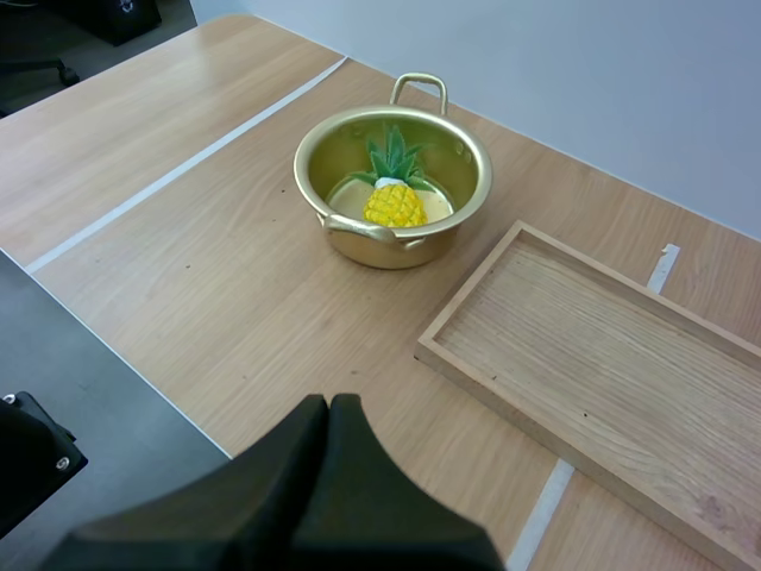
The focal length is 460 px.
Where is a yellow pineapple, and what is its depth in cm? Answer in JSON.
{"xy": [392, 200], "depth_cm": 37.9}
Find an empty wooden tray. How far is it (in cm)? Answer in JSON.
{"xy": [618, 381], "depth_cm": 34.7}
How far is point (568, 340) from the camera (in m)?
0.37
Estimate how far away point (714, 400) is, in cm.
34.0
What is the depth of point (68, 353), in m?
1.13
